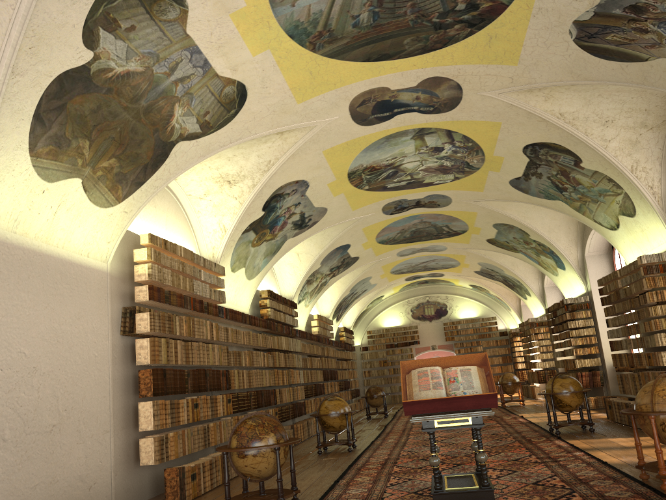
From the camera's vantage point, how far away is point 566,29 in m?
9.41

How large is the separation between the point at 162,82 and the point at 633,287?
36.7 ft

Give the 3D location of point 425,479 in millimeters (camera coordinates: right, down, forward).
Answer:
(1559, 3662, 9699)

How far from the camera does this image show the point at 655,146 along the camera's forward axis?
1264cm

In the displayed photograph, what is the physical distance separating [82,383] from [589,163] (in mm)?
11771

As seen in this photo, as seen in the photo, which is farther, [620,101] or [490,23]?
[620,101]

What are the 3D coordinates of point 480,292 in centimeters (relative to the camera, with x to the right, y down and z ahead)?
(982, 206, 3827)

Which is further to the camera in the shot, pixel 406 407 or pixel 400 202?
pixel 400 202

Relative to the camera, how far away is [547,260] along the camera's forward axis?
893 inches

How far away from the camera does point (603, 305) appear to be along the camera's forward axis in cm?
1591

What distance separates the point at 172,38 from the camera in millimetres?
8210

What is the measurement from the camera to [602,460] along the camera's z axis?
9.78 meters

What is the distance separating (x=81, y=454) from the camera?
342 inches

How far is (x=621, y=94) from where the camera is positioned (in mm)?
11581

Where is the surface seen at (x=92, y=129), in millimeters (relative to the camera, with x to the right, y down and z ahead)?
(-3537, -1931, 8465)

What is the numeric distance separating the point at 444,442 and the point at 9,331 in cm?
1045

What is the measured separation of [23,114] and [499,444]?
36.9 feet

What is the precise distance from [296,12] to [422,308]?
103 ft

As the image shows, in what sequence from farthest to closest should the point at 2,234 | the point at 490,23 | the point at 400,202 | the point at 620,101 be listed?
the point at 400,202
the point at 620,101
the point at 490,23
the point at 2,234

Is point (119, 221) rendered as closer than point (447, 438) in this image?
Yes

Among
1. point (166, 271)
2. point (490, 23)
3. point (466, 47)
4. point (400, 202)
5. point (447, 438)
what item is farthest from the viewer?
point (400, 202)

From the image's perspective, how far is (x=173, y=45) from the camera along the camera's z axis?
27.3 feet

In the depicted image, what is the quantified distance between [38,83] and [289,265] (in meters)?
14.8
